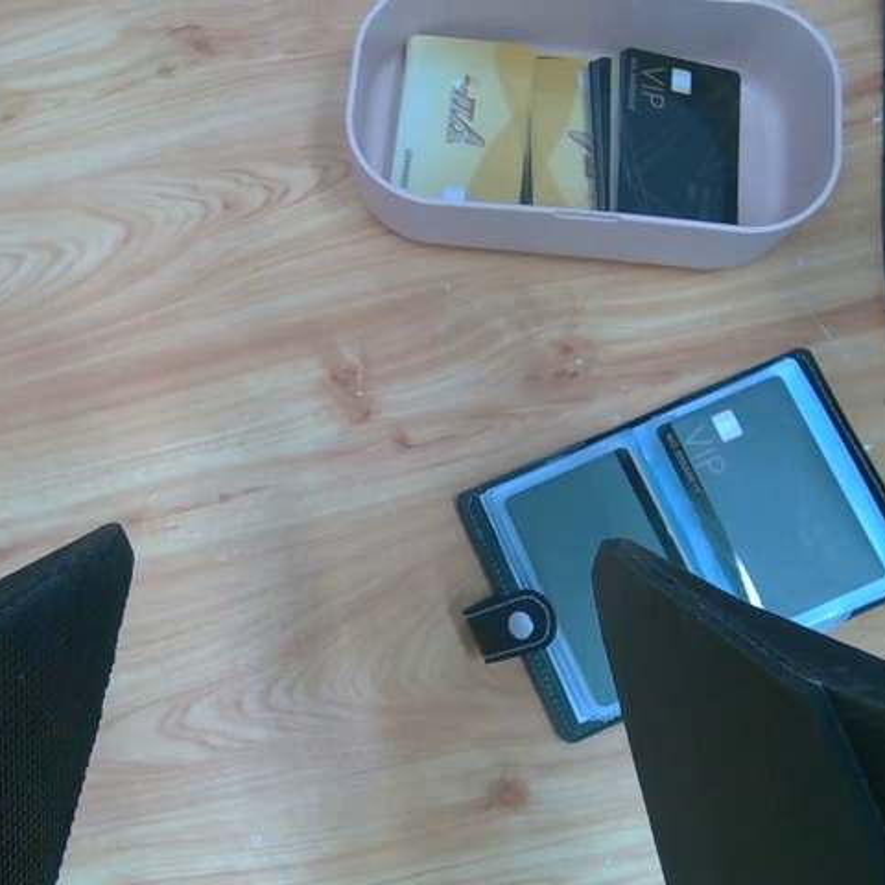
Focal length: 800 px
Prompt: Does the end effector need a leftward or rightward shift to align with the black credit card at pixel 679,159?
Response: Right

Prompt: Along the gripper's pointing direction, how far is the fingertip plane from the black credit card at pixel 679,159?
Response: 22.5 cm

